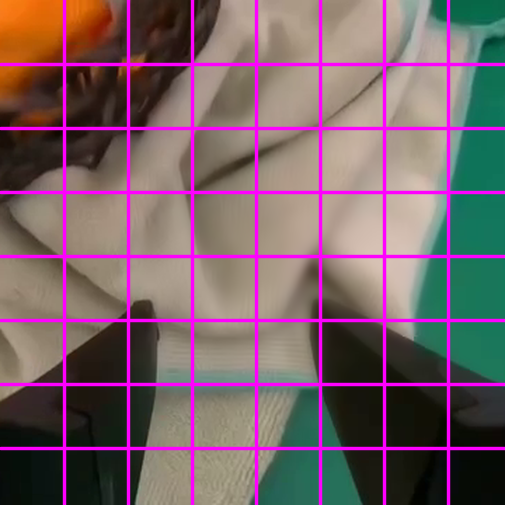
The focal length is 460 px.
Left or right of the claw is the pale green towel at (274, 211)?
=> right
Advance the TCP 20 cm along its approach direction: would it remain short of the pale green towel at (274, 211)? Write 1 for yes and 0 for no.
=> 0
